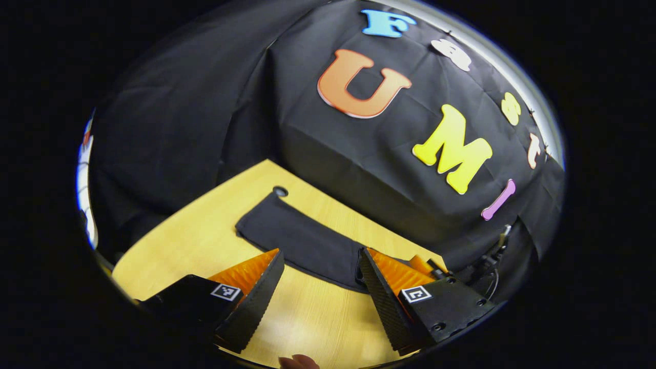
For this photo, is the pale yellow wooden table at pixel (205, 241) or the spot at (265, 303) closer to the camera?
[A] the pale yellow wooden table at pixel (205, 241)
[B] the spot at (265, 303)
=> [B] the spot at (265, 303)
Please report the distance between the lens and the spot at (195, 122).
[A] 0.43m
[B] 0.28m
[C] 0.67m
=> [A] 0.43m
Is the camera more than 0.2m away from the spot at (277, 100)?
[A] No
[B] Yes
=> [B] Yes
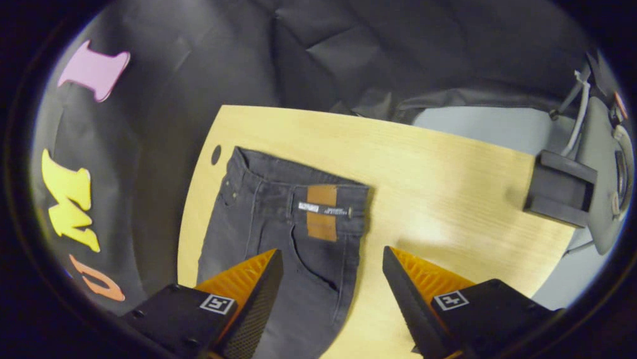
For this photo, is the spot at (463, 162) or the waist at pixel (304, 189) closer to the camera?
[A] the waist at pixel (304, 189)
[B] the spot at (463, 162)
=> [B] the spot at (463, 162)
Please report the distance between the lens and the spot at (395, 45).
[A] 0.29m
[B] 0.58m
=> [B] 0.58m
Is the camera more than 0.5m away from the spot at (349, 176)?
[A] No
[B] Yes
=> [A] No
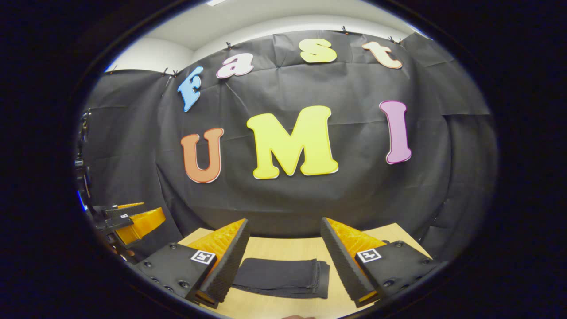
Please report the distance between the lens and the spot at (199, 88).
[A] 0.65m
[B] 0.18m
[C] 0.09m
[D] 0.34m
=> [A] 0.65m
Is the camera more than 0.8m away from the wooden table at pixel (292, 248)?
[A] Yes
[B] No
=> [B] No
